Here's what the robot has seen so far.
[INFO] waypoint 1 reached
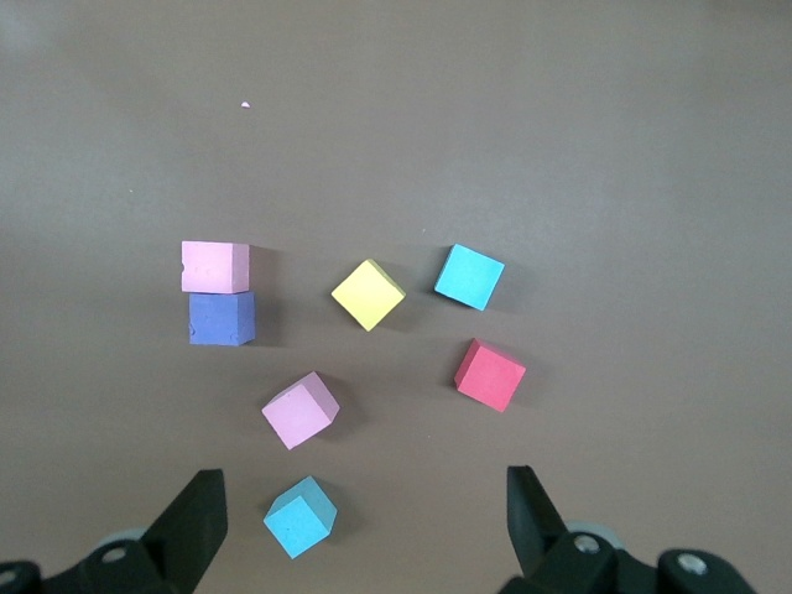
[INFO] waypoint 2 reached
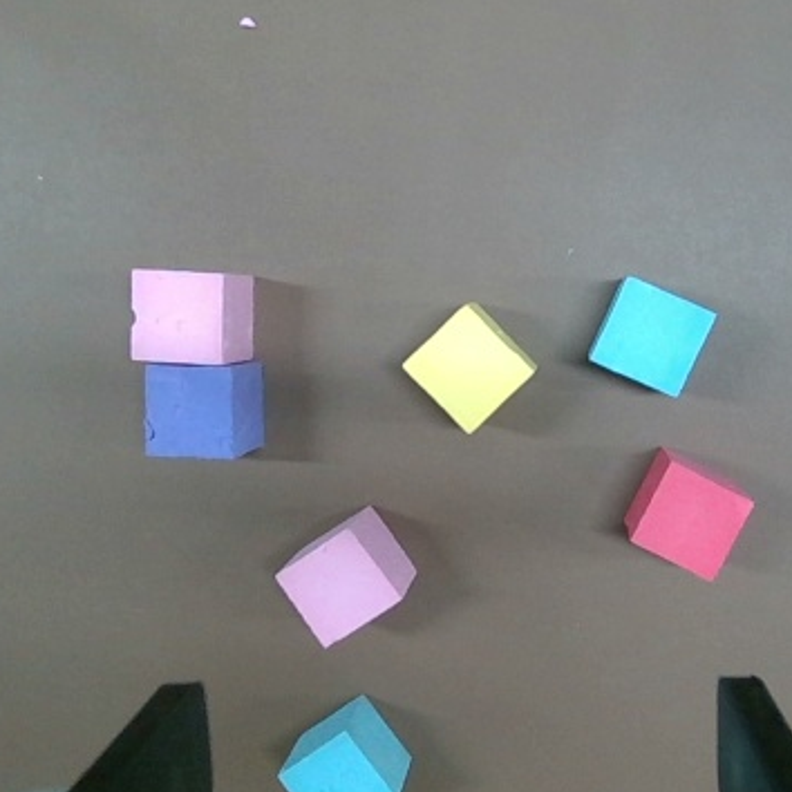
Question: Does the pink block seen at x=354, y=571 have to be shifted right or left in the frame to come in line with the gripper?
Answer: right

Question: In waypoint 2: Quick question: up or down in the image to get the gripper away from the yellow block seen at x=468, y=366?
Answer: down

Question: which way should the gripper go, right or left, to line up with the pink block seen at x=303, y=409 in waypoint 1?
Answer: left

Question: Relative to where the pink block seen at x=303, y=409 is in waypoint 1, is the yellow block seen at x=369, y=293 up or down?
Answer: up

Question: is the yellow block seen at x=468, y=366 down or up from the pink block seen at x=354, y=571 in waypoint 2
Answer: up

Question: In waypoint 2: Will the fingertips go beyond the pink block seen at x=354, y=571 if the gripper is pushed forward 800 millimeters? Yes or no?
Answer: yes

